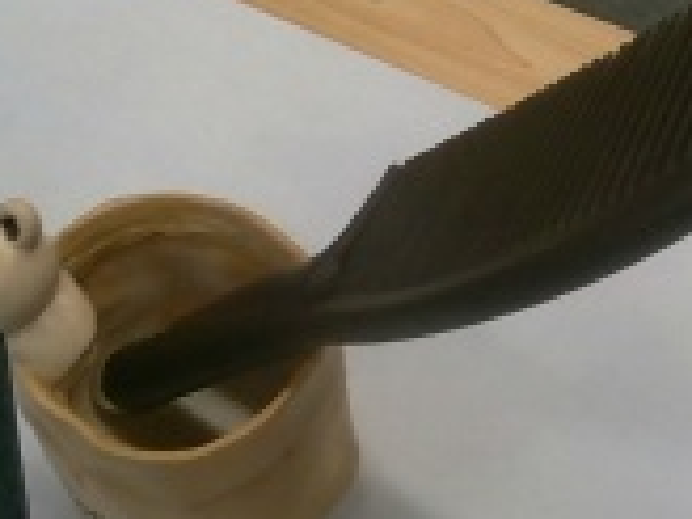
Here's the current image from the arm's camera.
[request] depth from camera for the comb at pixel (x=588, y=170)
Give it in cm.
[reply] 12.1 cm from the camera.
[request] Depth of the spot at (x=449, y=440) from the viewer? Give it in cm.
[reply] 26.2 cm, roughly.
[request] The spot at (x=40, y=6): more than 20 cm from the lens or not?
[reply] Yes.
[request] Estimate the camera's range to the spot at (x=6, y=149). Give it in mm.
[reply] It's about 361 mm away.
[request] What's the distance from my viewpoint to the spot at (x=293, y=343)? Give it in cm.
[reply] 17.9 cm.
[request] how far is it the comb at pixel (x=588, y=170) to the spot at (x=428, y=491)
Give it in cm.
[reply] Roughly 15.2 cm.
